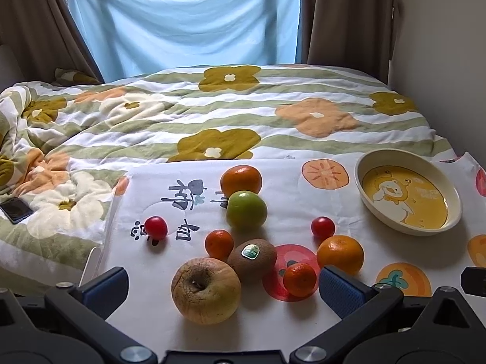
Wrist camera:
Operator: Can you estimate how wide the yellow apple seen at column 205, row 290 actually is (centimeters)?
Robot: 7.3
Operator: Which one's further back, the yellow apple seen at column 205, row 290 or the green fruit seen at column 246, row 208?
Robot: green fruit
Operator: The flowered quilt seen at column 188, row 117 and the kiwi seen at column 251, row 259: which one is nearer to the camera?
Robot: kiwi
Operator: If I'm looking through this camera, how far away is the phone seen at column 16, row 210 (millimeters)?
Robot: 756
